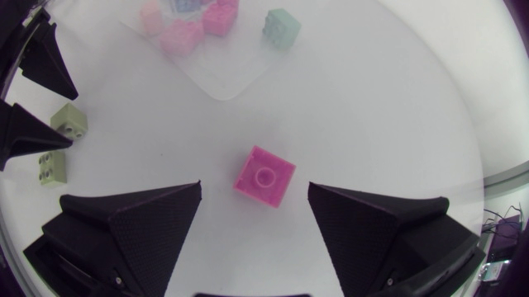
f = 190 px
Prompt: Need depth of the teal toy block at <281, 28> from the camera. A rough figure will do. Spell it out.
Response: Six inches.

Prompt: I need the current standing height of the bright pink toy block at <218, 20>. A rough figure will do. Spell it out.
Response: One inch.

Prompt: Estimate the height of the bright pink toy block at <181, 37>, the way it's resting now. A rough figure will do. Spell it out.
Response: One inch.

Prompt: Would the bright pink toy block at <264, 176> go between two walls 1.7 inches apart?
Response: Yes.

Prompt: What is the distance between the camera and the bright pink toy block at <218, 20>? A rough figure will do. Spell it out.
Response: Six inches.

